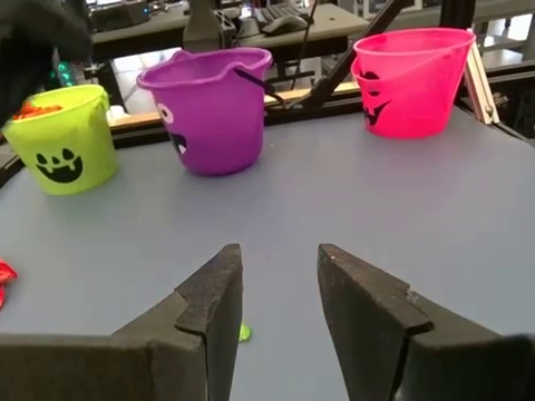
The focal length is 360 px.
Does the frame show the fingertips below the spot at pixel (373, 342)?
no

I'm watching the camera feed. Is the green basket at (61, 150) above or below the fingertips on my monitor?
above

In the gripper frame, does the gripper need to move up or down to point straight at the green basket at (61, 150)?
down

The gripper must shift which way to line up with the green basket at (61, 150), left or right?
left

